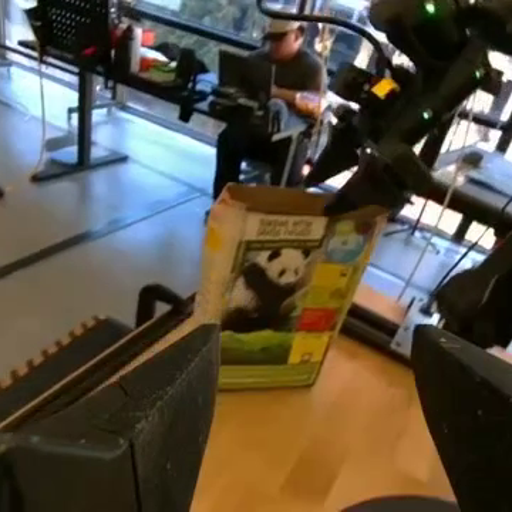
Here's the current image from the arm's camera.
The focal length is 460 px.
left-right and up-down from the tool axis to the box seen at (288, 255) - 6 millimetres right; 110 millimetres down
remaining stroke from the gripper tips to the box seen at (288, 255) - 376 millimetres
